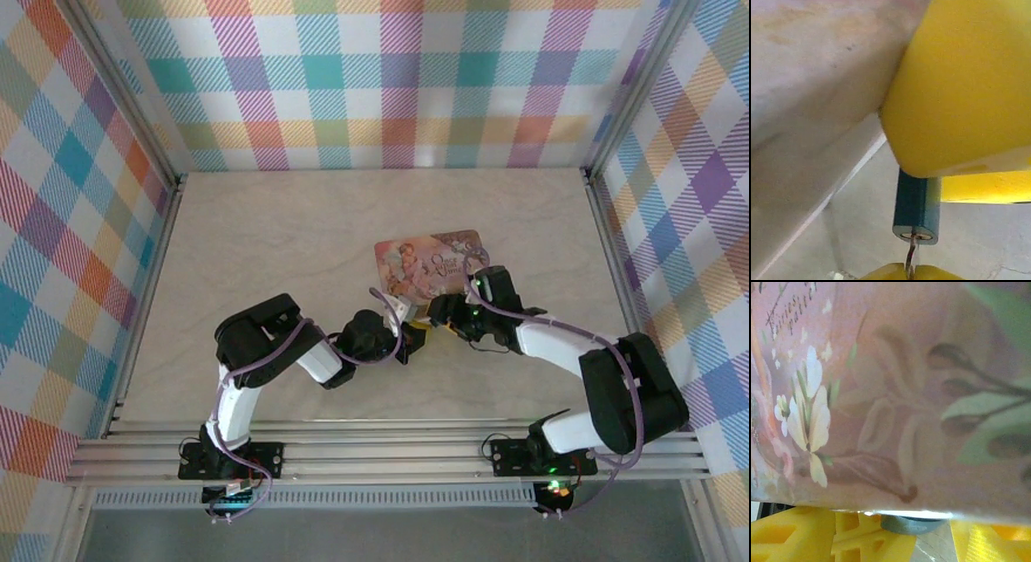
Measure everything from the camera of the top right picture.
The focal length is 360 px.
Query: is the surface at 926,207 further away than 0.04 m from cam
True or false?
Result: True.
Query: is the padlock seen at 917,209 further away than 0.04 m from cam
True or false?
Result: True.
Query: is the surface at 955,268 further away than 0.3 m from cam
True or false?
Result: False.
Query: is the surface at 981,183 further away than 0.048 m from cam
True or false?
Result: True.
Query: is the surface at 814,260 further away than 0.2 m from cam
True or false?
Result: False.
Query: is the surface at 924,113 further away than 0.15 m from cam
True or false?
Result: False.
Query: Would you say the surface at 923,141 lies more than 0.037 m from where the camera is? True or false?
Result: True.
